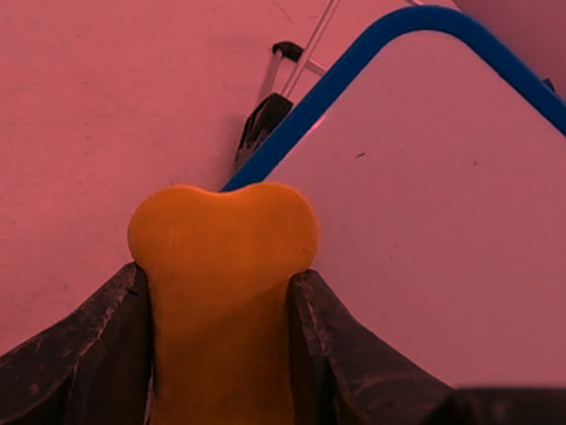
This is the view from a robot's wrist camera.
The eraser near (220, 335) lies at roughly fourteen centimetres from the camera.
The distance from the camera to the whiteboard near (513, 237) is sixteen centimetres.
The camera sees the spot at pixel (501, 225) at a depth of sixteen centimetres.
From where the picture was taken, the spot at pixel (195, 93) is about forty-one centimetres away.
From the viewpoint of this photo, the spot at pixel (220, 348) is fourteen centimetres away.
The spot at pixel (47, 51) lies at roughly thirty-six centimetres from the camera.
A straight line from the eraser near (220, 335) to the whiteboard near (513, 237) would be seven centimetres long.
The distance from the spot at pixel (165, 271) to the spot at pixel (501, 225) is eight centimetres.
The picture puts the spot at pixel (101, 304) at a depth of twelve centimetres.
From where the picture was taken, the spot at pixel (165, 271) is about fourteen centimetres away.
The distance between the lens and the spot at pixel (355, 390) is eight centimetres.
